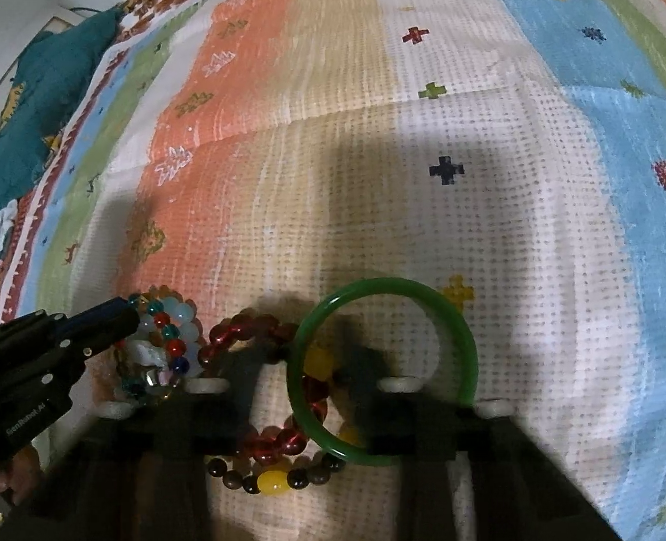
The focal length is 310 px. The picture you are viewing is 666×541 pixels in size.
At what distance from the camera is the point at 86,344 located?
4.82 inches

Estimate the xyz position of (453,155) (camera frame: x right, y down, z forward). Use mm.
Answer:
(59, -54, 135)

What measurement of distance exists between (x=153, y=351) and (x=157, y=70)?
1.175 ft

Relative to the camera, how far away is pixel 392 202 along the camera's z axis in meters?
0.139

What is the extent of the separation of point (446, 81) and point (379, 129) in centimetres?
5.3

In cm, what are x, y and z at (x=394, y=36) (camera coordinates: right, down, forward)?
(4.8, -16.4, 17.4)

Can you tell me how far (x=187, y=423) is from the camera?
6.5 cm

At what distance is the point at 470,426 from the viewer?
7.0cm

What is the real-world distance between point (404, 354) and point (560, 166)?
11.3 cm

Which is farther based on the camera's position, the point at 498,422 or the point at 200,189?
the point at 200,189

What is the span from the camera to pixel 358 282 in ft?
0.406

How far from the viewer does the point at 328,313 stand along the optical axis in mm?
122

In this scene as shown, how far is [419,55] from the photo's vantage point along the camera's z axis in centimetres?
16.0

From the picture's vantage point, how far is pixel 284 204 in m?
0.160

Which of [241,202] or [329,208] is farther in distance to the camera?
[241,202]

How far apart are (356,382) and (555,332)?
0.083 meters
